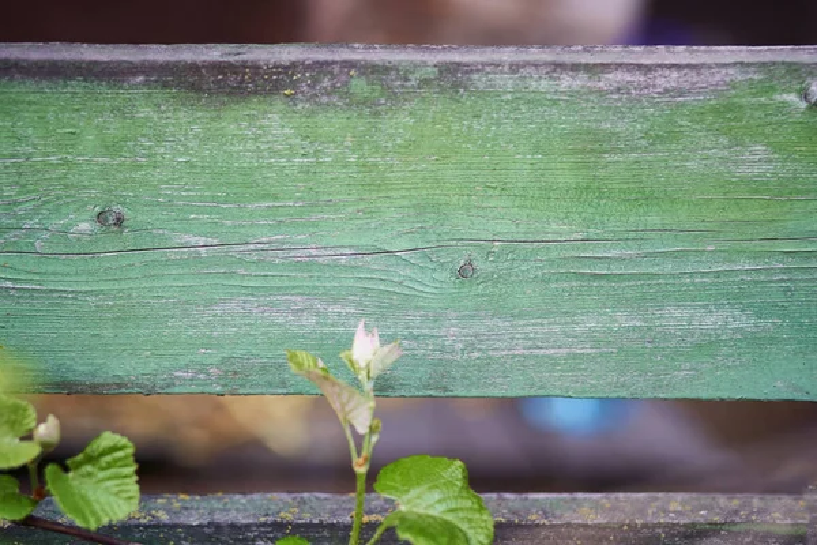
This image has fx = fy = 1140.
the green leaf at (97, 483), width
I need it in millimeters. Close to 33 mm.
